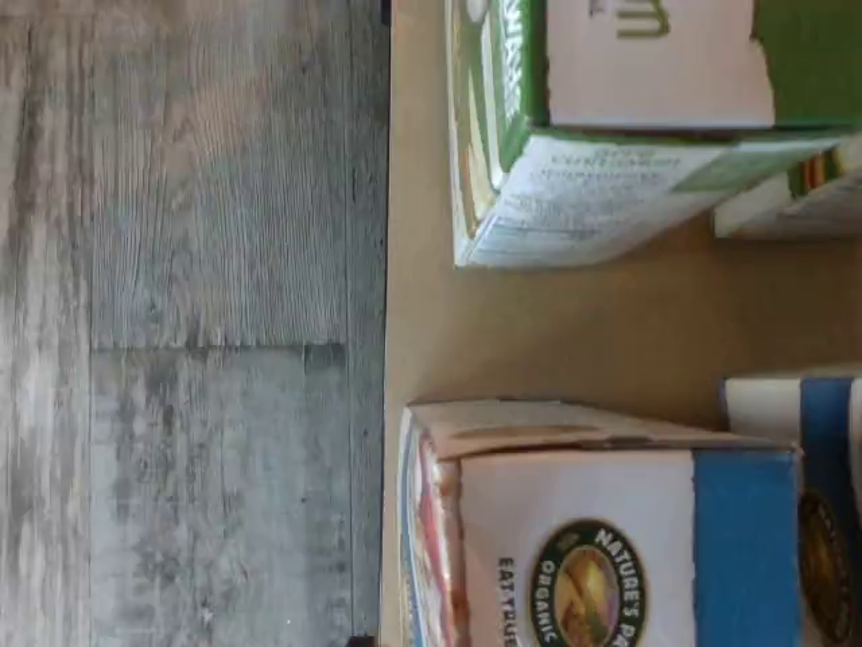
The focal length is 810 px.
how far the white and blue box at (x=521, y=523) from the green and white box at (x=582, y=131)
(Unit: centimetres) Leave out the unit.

7.1

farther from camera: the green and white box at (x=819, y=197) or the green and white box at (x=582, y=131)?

green and white box at (x=819, y=197)

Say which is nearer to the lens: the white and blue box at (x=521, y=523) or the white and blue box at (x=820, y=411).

white and blue box at (x=521, y=523)

